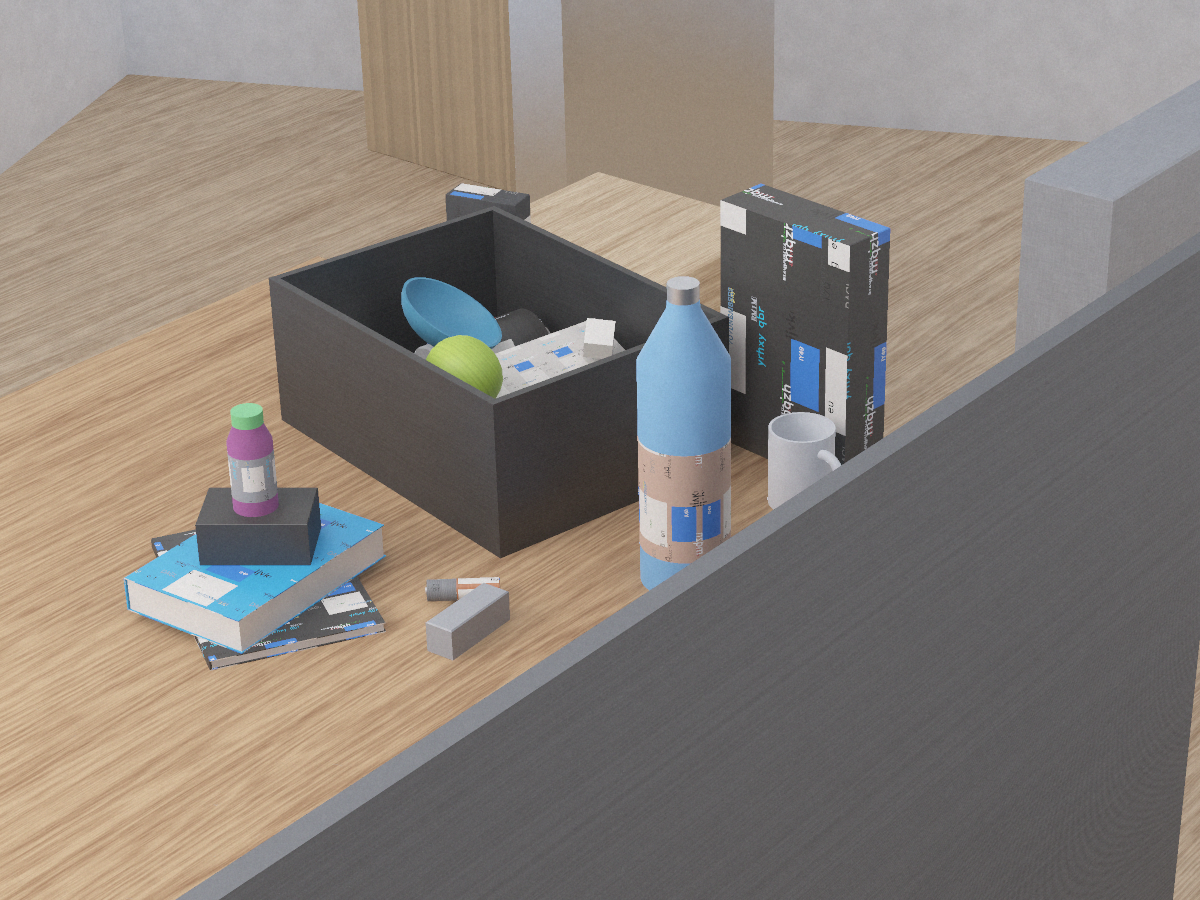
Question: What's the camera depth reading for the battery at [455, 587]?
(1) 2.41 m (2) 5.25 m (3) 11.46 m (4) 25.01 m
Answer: 1

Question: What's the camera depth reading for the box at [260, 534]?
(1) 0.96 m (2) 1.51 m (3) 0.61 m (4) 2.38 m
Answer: 4

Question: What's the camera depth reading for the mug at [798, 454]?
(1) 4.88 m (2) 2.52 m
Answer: 2

